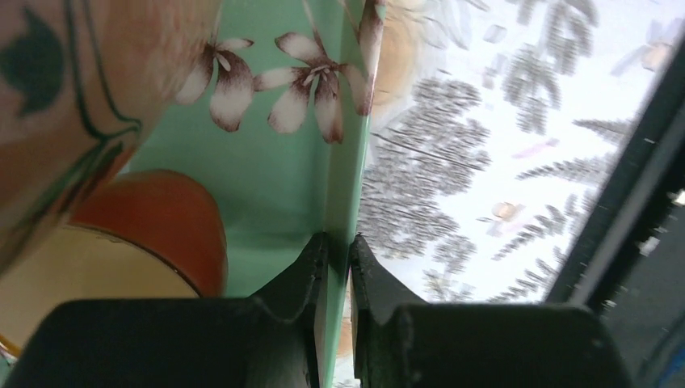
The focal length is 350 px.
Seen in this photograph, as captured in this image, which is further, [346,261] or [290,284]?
[346,261]

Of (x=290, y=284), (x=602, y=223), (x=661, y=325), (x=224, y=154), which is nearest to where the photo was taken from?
(x=290, y=284)

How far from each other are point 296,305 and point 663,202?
0.555ft

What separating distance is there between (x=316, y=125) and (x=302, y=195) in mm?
30

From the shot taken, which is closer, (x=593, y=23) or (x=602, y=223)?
(x=593, y=23)

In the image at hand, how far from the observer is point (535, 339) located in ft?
0.104

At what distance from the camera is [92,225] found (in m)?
0.089

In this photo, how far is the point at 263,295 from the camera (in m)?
0.082

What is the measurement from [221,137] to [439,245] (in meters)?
0.104

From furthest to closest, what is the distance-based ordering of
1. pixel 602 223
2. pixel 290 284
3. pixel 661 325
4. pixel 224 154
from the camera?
pixel 661 325, pixel 602 223, pixel 224 154, pixel 290 284

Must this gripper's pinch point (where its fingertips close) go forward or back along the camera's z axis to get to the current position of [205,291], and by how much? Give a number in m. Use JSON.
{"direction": "back", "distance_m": 0.039}

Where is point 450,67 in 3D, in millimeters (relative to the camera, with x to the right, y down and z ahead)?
(36, -45, 118)

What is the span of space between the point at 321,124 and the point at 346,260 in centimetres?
5.8

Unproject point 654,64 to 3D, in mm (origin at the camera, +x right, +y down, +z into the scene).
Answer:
(107, -46, 119)

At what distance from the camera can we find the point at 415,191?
144 mm

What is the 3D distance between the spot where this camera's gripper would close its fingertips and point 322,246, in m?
0.024

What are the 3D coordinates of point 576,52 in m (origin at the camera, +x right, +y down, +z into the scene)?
(0.078, -0.049, 0.115)

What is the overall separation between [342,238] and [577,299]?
0.436 ft

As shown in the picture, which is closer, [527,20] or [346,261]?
[527,20]

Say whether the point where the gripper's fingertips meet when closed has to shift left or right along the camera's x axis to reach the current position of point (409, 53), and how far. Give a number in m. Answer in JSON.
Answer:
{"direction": "right", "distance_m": 0.024}

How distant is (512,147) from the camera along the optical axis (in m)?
0.134

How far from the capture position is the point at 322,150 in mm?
132

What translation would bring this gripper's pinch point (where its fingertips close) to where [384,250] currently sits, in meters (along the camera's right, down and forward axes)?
(0.020, 0.005, 0.010)

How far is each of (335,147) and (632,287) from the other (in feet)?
0.553

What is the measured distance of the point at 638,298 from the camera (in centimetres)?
17.8

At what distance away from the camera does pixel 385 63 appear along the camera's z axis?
0.117 meters

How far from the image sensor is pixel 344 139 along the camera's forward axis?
0.420 feet
